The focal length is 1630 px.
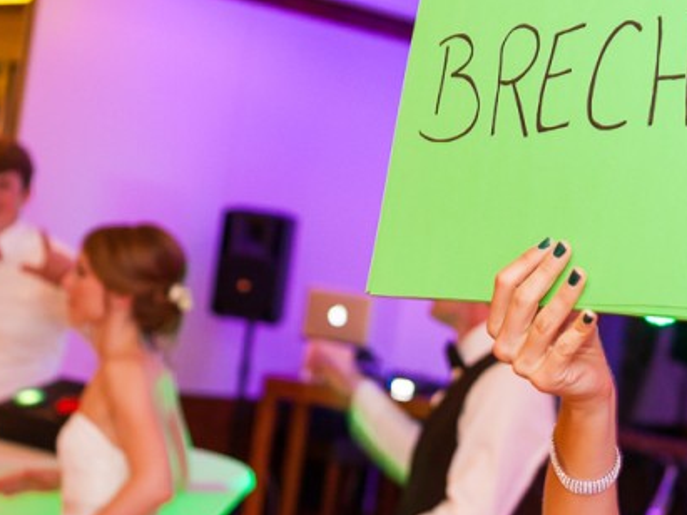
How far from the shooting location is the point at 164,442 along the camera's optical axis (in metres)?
3.99

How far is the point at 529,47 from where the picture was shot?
1.39 metres

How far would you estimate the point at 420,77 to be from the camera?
1.48 meters

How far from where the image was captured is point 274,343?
8758 mm

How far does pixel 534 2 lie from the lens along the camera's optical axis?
1414mm

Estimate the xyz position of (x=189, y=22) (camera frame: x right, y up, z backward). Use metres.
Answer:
(-0.76, 1.16, -8.08)

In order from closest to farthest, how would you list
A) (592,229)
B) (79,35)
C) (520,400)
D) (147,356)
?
(592,229) → (520,400) → (147,356) → (79,35)

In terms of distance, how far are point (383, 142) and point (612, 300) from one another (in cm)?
799

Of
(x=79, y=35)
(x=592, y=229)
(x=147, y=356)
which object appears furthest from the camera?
(x=79, y=35)

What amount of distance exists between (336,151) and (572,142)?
25.0ft

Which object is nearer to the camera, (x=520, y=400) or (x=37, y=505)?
(x=520, y=400)

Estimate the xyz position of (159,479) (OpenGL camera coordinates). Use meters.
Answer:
(-0.44, -0.53, -3.93)

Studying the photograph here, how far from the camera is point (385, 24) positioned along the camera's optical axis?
29.6ft

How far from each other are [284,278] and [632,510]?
218cm

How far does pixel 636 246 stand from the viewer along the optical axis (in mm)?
1239

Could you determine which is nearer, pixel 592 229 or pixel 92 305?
pixel 592 229

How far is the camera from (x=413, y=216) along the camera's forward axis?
56.5 inches

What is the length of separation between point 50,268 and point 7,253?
0.55 feet

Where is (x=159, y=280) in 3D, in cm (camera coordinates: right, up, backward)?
(-46, -6, -414)

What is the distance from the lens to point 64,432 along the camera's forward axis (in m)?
4.12

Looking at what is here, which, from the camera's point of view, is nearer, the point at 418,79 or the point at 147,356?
the point at 418,79

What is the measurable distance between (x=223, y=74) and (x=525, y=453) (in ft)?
17.2

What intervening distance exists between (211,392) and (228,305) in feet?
1.71
